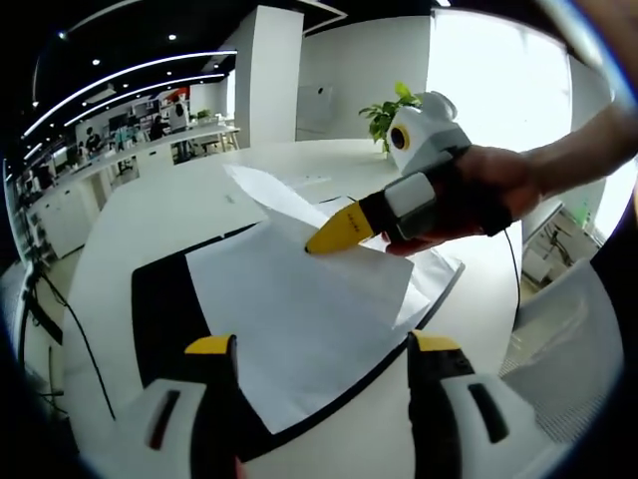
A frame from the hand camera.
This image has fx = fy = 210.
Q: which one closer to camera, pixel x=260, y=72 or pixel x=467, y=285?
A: pixel x=467, y=285
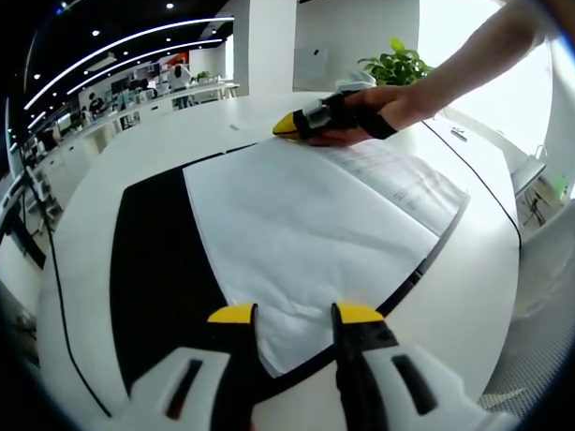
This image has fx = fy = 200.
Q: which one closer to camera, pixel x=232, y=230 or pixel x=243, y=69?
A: pixel x=232, y=230
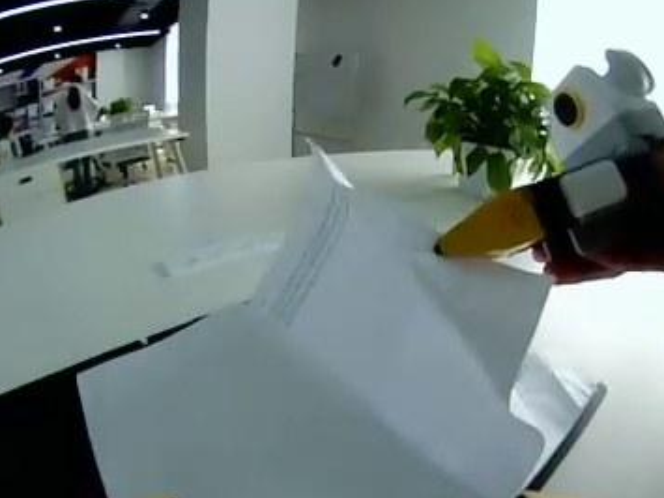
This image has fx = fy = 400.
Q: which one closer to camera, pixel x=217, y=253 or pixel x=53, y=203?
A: pixel x=217, y=253
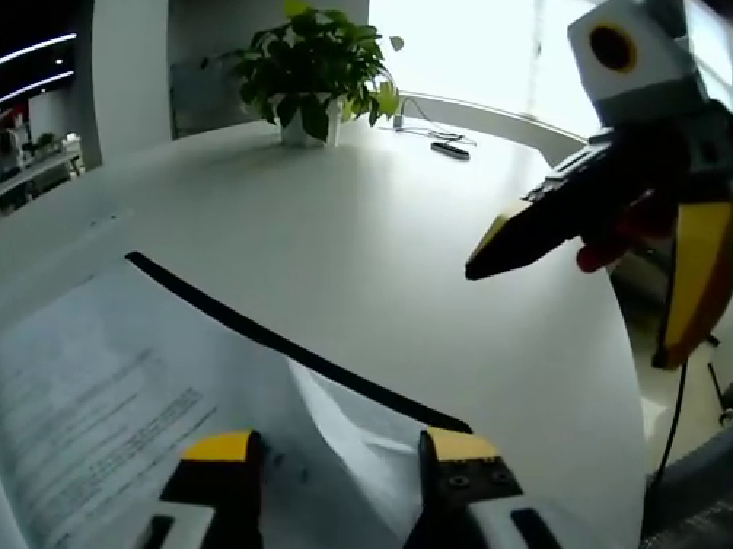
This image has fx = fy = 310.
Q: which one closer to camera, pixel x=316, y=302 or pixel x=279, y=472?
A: pixel x=279, y=472
